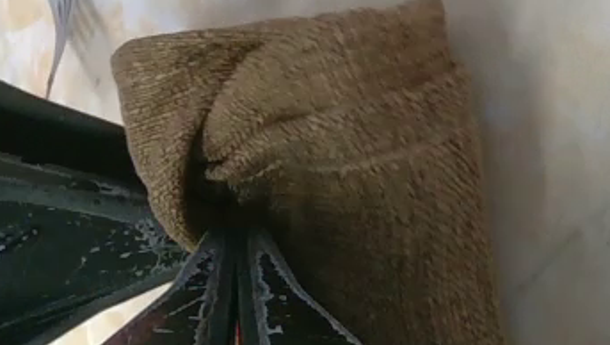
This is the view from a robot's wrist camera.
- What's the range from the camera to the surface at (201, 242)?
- 12.8 cm
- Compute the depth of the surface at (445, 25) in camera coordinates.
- 11.5 cm
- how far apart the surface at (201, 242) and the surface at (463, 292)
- 4.3 cm
